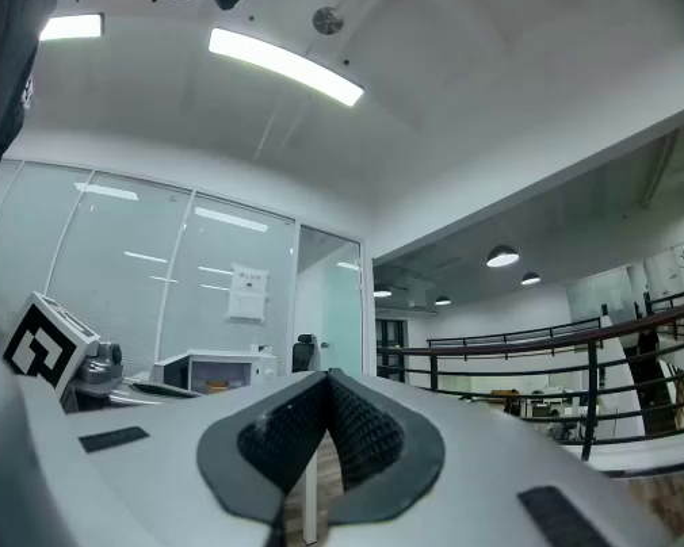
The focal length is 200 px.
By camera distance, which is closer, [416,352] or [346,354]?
[416,352]

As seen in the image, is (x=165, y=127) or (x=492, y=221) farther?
(x=492, y=221)

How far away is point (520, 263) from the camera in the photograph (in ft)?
15.11

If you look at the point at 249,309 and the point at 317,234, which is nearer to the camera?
the point at 249,309

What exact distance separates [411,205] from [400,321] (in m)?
5.40

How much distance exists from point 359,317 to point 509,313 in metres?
4.90

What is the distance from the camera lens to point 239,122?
199.3 cm

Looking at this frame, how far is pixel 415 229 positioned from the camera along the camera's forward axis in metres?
2.17

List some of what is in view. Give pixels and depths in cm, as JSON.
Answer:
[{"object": "microwave", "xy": [221, 373], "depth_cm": 97.3}]

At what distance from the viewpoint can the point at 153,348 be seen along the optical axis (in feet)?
3.79

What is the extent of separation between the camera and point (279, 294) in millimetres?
1866

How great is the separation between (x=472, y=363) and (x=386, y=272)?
3.97 meters

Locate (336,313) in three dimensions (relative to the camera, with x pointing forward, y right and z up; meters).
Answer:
(2.710, -0.069, -0.533)

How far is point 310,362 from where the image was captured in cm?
298.7

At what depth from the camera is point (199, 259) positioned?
59.90 inches

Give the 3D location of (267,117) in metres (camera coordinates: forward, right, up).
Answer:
(1.973, -0.848, 1.836)

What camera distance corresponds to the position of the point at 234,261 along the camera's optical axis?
169.6 centimetres

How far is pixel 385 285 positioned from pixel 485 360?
3.90 meters
